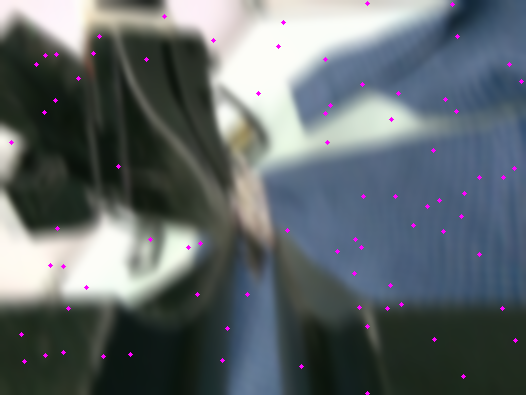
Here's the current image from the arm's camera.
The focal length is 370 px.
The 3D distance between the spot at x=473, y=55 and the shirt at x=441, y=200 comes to 4.7 in.
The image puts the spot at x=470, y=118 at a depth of 11.8 in.
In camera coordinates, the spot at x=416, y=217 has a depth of 11.2 in.
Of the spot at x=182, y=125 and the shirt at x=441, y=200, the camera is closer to the spot at x=182, y=125.
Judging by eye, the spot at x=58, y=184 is 11.0 in from the camera.
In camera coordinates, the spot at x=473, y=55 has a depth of 11.4 in.
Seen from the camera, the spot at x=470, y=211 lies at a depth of 10.3 in.
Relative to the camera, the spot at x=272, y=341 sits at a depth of 12.5 in.
